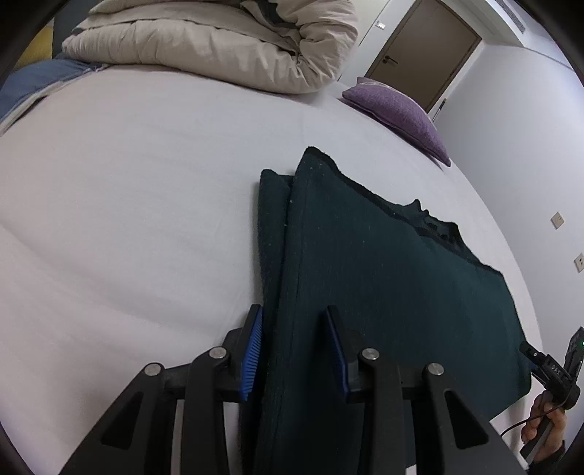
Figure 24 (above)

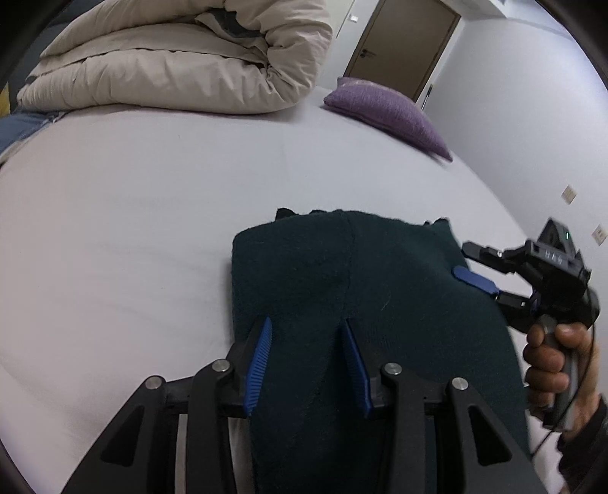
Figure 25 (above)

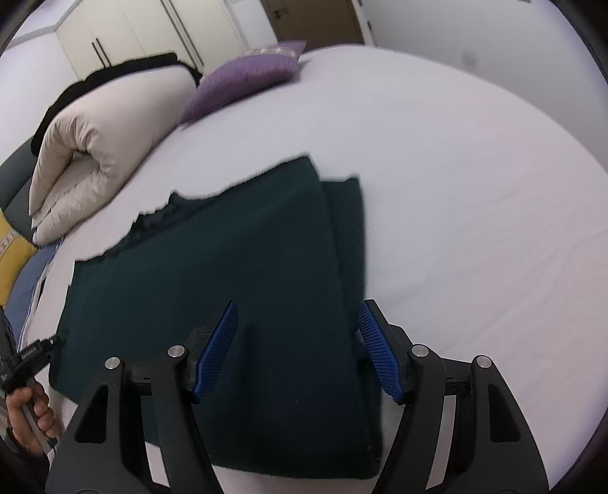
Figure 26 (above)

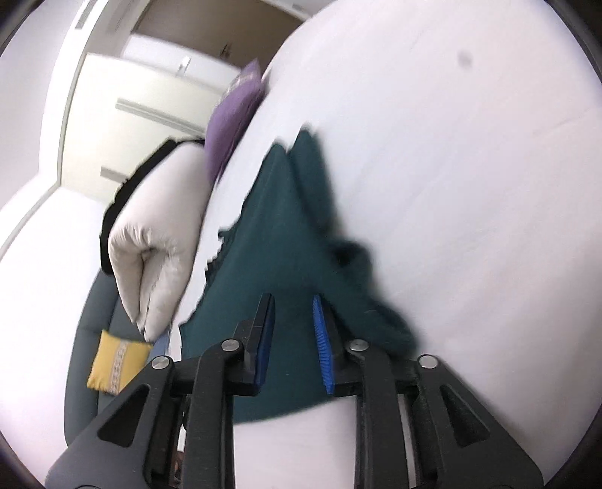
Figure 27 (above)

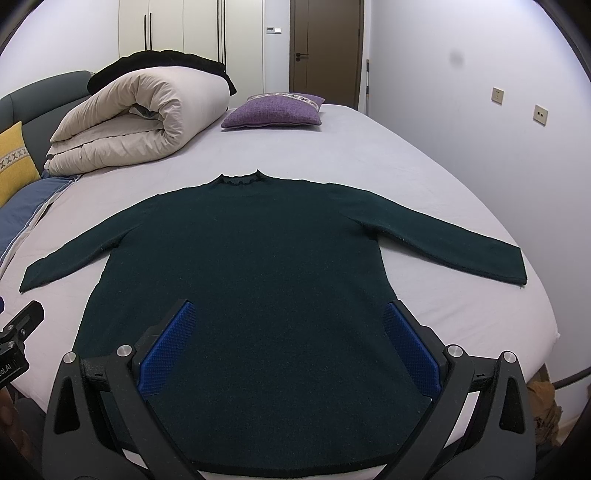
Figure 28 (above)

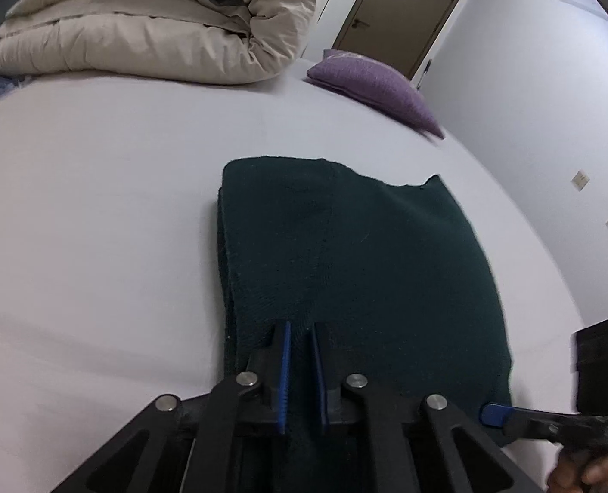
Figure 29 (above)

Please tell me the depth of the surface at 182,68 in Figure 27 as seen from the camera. Around 1838 mm.
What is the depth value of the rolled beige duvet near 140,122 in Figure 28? I'd estimate 611 mm.
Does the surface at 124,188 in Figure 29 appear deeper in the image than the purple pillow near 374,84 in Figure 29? No.
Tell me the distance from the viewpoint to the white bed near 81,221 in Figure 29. Roughly 136 mm from the viewpoint.
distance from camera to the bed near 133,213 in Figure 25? It's roughly 153 mm from the lens.
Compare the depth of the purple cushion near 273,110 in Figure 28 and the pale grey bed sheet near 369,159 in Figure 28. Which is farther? It's the purple cushion.
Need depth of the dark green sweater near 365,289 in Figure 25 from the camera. Close to 141 mm.
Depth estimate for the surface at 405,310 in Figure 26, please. The surface at 405,310 in Figure 26 sits about 138 mm away.
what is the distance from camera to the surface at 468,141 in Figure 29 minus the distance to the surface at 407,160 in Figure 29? My estimate is 1254 mm.
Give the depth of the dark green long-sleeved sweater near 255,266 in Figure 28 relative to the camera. The camera is 323 mm from the dark green long-sleeved sweater near 255,266 in Figure 28.
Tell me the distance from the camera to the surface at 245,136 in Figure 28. 845 mm or so.
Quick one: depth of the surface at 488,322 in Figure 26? Around 111 mm.
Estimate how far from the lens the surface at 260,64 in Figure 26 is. Roughly 545 mm.
